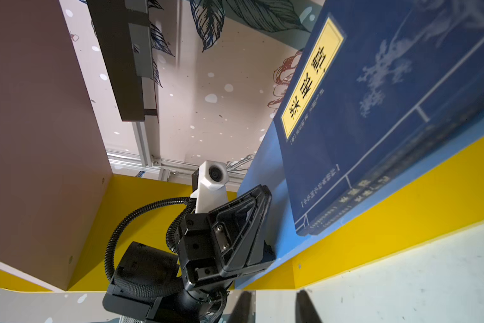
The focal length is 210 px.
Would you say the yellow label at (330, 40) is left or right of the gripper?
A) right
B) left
A
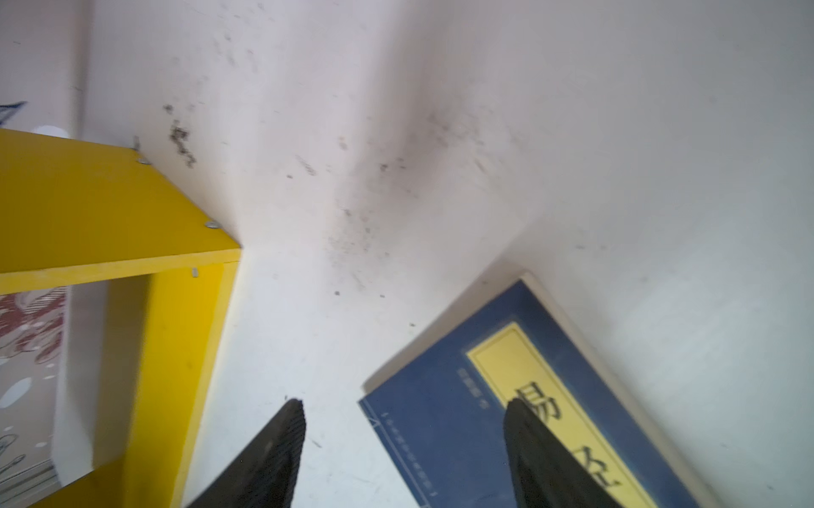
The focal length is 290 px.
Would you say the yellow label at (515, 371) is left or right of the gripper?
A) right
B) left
A
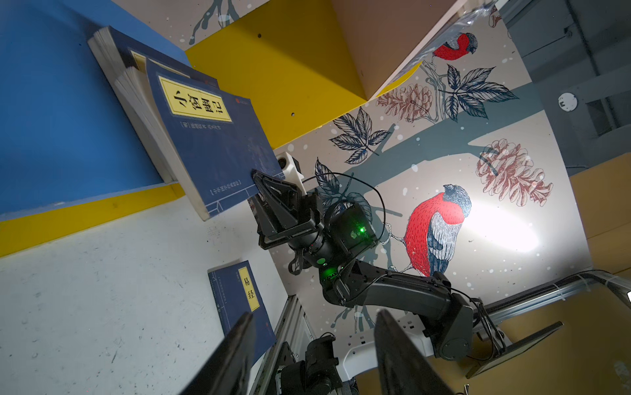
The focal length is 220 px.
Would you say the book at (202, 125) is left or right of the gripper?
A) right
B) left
B
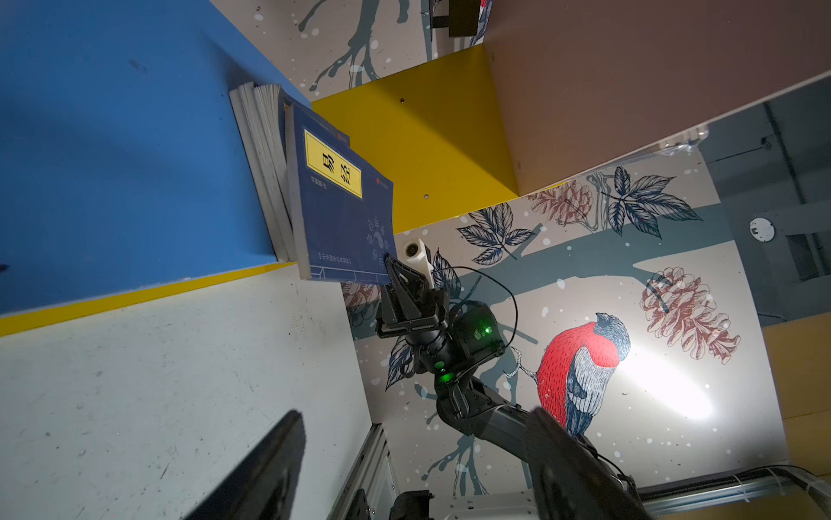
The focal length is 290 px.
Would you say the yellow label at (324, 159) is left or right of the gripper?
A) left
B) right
A
